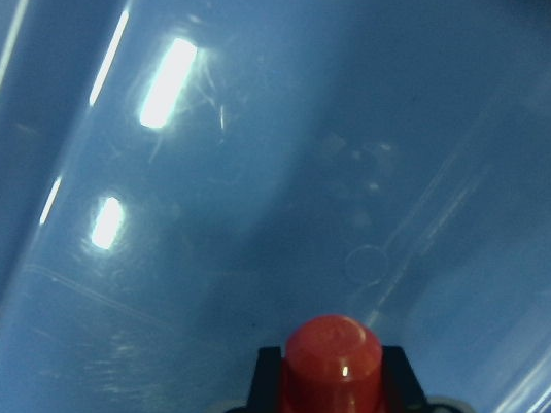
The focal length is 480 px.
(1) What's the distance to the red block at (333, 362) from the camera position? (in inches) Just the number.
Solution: 4.9
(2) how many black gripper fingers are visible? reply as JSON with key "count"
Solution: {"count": 2}
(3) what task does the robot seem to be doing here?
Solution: It seems to be picking up or placing a rounded red object over a glossy blue surface.
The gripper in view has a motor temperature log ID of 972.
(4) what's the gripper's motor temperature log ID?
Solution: The gripper's motor temperature log ID is 972.
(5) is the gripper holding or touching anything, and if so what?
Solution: It appears to be holding a shiny red object with a rounded top.
